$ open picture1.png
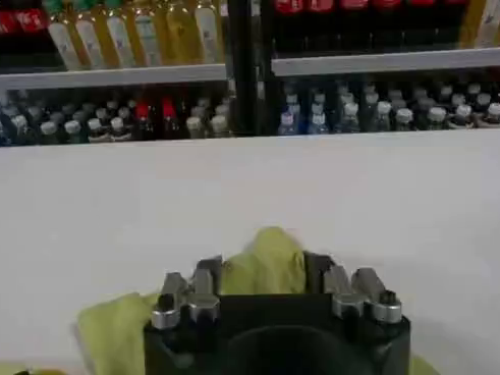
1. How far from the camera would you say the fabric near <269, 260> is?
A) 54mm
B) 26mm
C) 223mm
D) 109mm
C
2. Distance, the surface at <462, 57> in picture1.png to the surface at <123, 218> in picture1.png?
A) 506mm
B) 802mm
B
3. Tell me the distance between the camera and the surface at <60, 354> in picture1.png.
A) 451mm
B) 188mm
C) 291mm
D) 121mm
B
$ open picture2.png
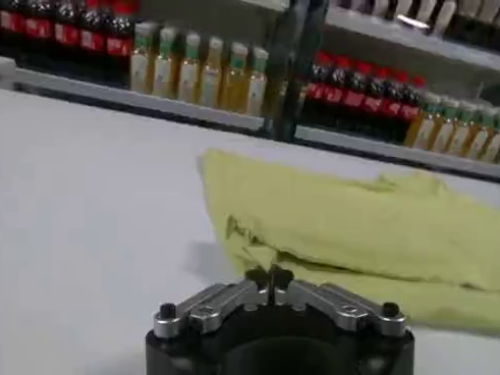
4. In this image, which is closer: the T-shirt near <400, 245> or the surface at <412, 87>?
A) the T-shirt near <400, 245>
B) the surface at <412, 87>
A
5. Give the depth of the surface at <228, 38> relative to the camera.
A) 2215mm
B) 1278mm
B
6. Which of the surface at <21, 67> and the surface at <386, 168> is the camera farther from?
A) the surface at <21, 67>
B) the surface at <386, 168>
A
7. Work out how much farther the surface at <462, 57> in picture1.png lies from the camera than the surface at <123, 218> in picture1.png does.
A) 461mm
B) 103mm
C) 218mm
A
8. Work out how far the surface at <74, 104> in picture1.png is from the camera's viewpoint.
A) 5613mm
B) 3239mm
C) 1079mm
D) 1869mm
C
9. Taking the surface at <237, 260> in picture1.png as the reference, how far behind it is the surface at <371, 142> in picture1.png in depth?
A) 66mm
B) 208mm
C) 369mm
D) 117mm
D
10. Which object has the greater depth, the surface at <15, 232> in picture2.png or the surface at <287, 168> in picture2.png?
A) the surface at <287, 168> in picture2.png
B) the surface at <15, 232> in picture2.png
A
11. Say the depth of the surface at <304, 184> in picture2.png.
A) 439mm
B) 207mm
A
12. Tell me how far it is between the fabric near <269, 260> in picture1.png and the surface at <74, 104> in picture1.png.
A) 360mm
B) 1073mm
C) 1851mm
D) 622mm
B
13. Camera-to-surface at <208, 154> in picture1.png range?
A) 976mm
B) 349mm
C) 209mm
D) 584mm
B
